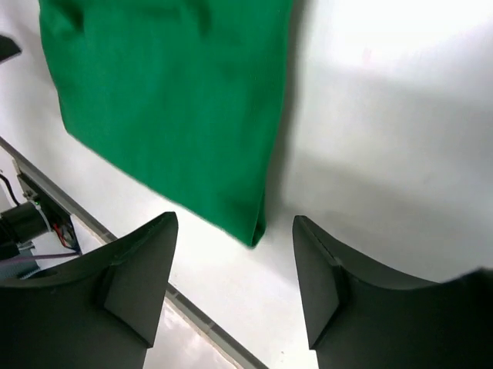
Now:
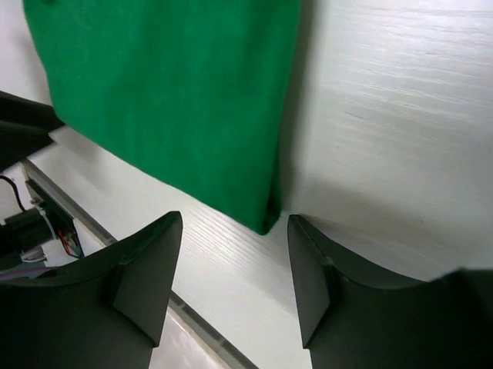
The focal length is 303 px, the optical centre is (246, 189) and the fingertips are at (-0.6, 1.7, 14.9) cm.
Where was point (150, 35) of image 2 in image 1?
[164, 90]
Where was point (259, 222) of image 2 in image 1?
[249, 237]
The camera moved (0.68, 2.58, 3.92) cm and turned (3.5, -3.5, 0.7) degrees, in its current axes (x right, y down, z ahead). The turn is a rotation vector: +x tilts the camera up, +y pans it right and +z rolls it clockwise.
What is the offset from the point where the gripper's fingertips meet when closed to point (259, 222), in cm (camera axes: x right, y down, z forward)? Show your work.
Match in image 1: (249, 237)
Lens distortion: small
Corrected for the turn = (249, 237) rotated by (-3.5, 3.5, -0.7) degrees = (268, 256)
Parallax in y = 256 - 222 = 34 px
Pixels from centre = 256 - 189 = 67 px
Depth = (focal length * move down - pixels from centre * move ahead) / parallax = (303 * 2.58 - 67 * 3.92) / 34 = (781.74 - 262.64) / 34 = 519.1 / 34 = 15.3 cm
Right of the camera = (x - centre x) * depth / focal length = (259 - 246) * 15.3 / 303 = 0.7 cm
Down from the camera = (y - centre y) * depth / focal length = (222 - 189) * 15.3 / 303 = 1.7 cm
From the fingertips = (right, down, depth) - fingertips = (0.7, 1.7, 15.3) - (-0.6, 1.7, 14.9) = (1.3, 0.0, 0.4) cm
If I closed now, would that point be between the fingertips? yes
